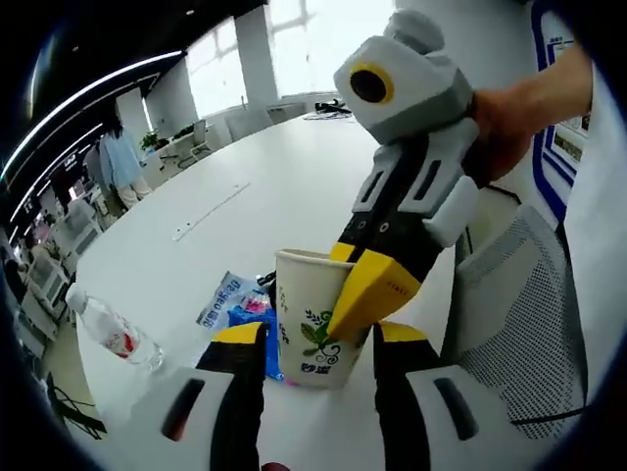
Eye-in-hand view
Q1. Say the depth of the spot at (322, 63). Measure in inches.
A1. Around 76.7 in.

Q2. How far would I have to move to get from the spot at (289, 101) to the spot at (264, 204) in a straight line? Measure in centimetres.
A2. Around 270.1 cm.

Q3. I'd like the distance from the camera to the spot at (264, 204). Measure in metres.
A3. Around 0.491 m.

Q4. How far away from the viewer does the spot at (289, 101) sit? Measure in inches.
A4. Around 98.0 in.

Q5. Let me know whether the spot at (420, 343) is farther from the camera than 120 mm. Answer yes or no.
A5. No.

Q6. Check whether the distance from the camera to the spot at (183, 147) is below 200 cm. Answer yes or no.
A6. No.

